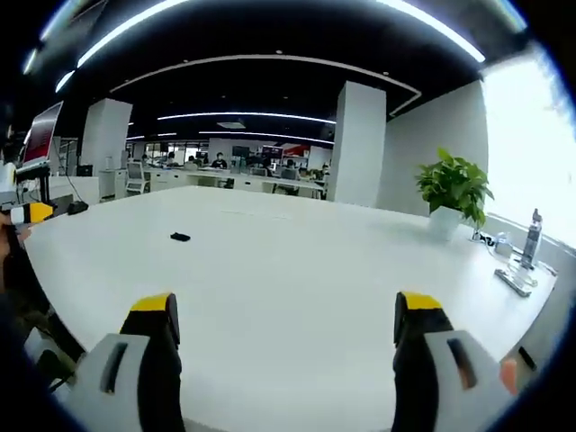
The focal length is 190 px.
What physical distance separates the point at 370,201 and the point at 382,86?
1.99m

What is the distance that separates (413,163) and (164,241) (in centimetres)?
342.6

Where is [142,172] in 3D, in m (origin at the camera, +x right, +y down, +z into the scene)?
(-2.509, -0.724, 2.537)

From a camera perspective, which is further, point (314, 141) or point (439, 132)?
point (314, 141)

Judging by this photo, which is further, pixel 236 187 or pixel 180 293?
pixel 236 187

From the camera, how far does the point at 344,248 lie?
41.4cm

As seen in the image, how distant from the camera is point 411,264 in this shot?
1.150 feet

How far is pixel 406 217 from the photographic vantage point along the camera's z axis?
0.98 metres

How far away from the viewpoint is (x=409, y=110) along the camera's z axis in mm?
2605

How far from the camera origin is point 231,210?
2.067ft

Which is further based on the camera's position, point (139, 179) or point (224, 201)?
point (139, 179)

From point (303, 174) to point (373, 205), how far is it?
2.58 m

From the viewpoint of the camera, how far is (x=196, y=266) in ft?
0.85

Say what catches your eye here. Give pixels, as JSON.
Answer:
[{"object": "bottle", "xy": [530, 241]}]

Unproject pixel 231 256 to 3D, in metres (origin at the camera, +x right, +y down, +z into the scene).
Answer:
(-0.096, 0.073, 0.314)

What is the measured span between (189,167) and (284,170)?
2.29 m

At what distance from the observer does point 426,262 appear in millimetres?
361

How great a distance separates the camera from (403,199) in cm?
289.1
